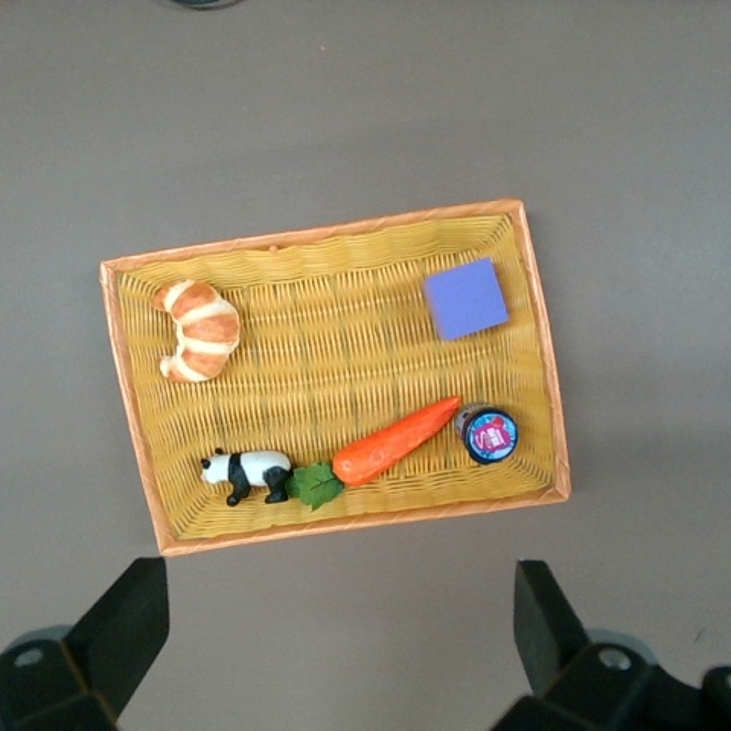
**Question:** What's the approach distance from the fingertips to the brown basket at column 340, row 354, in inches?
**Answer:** ~17.4 inches.

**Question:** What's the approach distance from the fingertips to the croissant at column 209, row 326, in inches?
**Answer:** ~15.7 inches.

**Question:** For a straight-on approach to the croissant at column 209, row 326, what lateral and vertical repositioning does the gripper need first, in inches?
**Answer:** Left by 5.9 inches and up by 2.8 inches.

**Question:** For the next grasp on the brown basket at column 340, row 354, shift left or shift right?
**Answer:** Left.

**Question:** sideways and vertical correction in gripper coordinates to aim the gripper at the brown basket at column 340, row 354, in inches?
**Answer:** Left by 1.1 inches and up by 1.6 inches.

